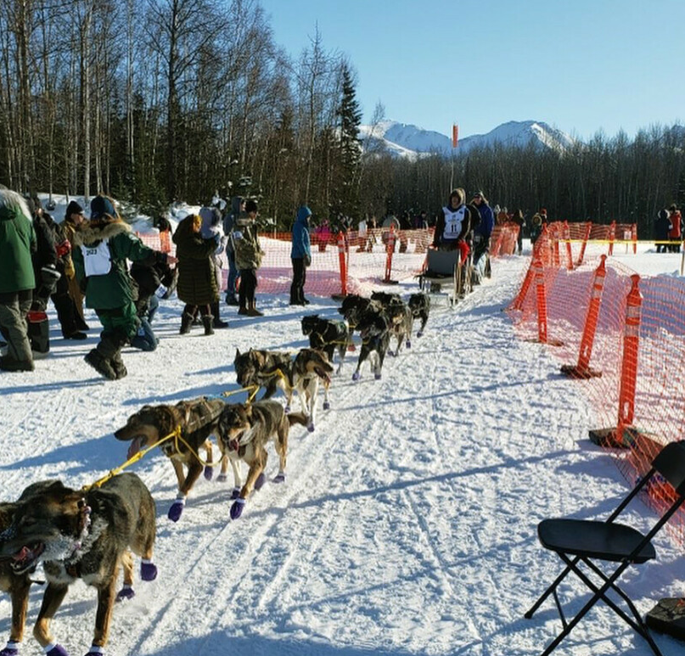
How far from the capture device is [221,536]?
154 inches

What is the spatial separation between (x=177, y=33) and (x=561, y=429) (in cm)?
2255

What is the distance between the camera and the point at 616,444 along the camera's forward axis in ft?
17.5

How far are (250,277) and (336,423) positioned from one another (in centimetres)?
551

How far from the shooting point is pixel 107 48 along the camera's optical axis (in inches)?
1026

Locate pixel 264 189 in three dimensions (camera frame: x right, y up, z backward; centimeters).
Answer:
(-409, 725, -3335)

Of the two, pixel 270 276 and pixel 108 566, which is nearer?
pixel 108 566

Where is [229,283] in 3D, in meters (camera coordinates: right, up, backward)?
(-2.14, 0.84, -12.11)

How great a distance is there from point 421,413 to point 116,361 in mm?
3294

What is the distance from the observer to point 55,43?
24901 millimetres

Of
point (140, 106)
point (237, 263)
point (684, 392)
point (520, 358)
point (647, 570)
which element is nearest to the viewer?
point (647, 570)

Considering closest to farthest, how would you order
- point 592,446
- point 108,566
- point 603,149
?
point 108,566, point 592,446, point 603,149

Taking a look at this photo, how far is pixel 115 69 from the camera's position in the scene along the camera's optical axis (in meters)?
29.6

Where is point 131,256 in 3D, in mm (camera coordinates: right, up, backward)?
(-2188, 740, -6581)

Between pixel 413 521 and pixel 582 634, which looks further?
pixel 413 521

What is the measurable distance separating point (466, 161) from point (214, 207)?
7551 cm

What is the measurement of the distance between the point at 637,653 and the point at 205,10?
2545 centimetres

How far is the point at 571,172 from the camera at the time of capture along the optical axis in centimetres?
7106

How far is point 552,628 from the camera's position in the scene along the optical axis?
3.09m

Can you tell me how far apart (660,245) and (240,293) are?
70.8 ft

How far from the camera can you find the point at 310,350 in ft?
20.0

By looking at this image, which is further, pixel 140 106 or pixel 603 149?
pixel 603 149

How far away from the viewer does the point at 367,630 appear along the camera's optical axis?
3085 millimetres
